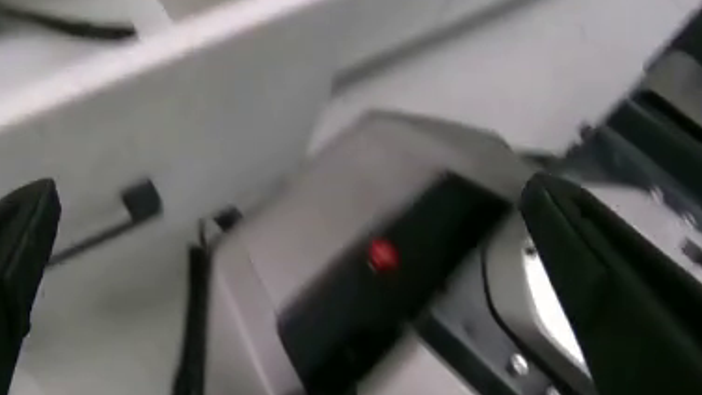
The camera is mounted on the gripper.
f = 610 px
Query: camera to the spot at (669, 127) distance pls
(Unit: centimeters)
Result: 42 centimeters
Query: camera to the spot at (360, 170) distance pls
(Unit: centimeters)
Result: 64 centimeters
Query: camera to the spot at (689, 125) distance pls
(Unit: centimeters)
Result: 42 centimeters
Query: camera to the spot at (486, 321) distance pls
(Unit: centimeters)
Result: 36 centimeters
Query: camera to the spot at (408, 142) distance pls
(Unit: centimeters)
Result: 67 centimeters
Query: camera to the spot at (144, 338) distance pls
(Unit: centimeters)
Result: 69 centimeters
